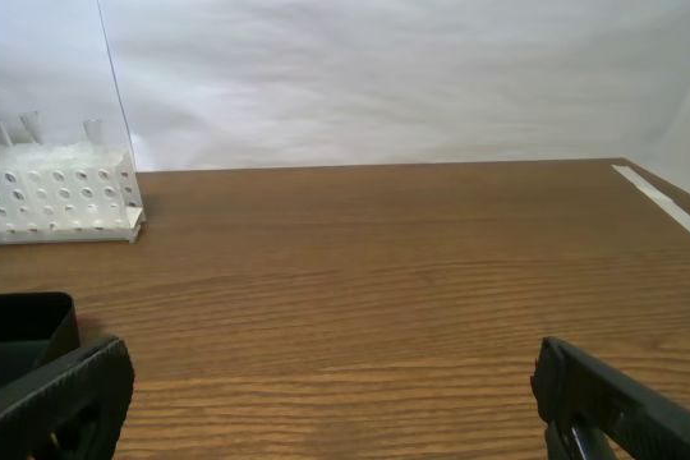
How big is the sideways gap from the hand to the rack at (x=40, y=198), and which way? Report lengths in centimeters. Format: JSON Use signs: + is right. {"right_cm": -32.0}
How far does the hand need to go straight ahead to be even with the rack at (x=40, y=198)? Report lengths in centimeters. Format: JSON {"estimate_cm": 28.6}
